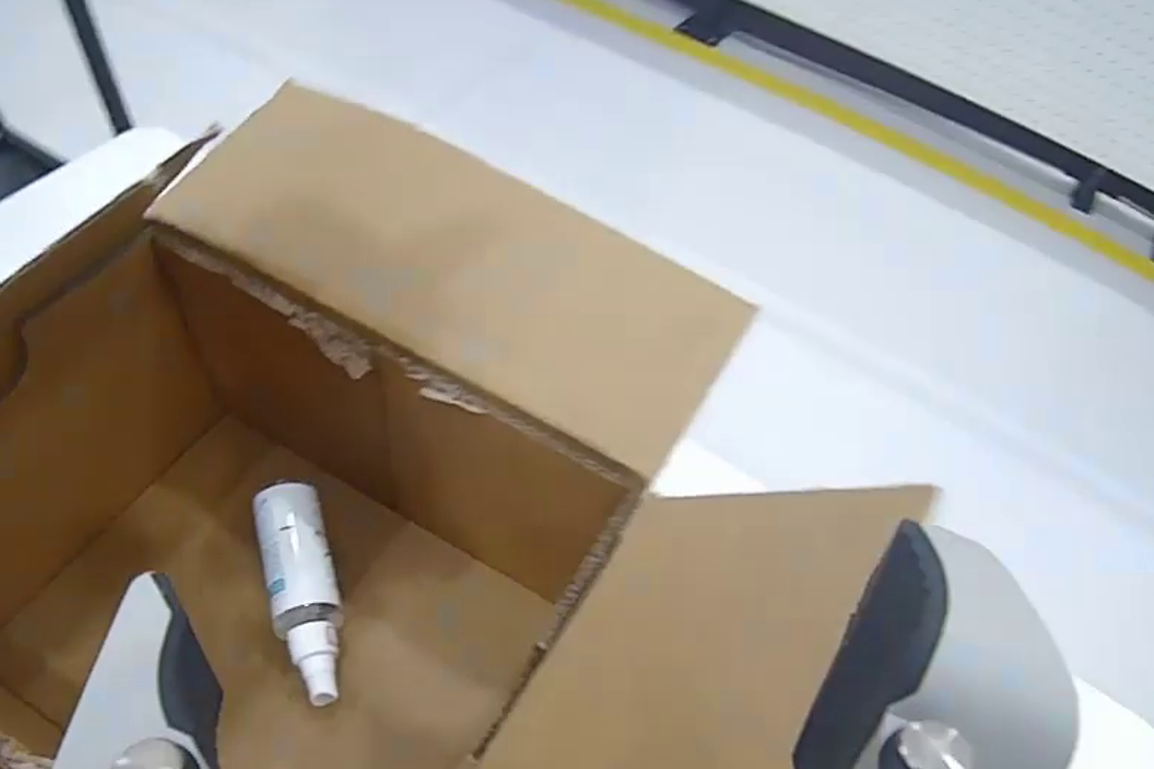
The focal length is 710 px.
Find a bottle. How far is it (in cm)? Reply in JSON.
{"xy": [297, 581], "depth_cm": 38.9}
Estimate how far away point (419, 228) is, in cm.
36.1
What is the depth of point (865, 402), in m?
1.401
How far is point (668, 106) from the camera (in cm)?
183.0
